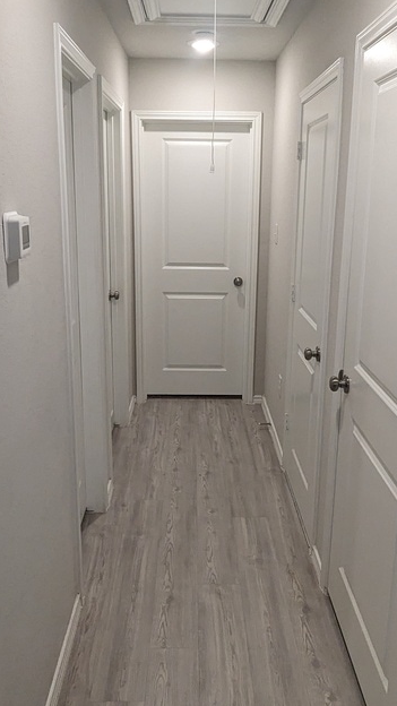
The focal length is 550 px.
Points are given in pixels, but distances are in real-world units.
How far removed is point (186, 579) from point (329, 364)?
1043 millimetres

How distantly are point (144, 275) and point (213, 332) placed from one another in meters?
0.65

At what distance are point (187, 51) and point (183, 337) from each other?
6.22 ft

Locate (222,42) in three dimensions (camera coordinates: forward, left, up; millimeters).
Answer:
(2986, -134, 1751)

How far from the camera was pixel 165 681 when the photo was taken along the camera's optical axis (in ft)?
6.06

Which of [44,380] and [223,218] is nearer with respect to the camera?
[44,380]

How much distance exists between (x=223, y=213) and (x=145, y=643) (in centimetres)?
268

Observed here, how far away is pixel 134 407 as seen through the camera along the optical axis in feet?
12.9

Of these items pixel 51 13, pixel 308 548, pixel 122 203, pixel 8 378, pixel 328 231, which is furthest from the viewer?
pixel 122 203

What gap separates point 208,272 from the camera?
3.87 m

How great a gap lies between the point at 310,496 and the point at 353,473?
673 mm

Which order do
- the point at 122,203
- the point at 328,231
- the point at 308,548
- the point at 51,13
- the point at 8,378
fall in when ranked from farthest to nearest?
the point at 122,203 > the point at 308,548 > the point at 328,231 > the point at 51,13 > the point at 8,378

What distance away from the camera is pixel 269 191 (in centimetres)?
365

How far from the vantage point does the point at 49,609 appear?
1.70 metres

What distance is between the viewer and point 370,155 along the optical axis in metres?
1.60

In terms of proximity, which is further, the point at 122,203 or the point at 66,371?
the point at 122,203

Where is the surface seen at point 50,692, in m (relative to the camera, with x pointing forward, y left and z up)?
(1.71, 0.44, -1.00)

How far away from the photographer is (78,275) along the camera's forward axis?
2.40 meters

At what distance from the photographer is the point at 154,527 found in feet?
8.57

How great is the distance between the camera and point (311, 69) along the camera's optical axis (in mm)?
2367

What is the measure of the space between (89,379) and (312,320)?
3.41ft

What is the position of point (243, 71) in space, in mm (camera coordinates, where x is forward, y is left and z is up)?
(3459, -295, 1832)

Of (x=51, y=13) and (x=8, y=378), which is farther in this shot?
(x=51, y=13)
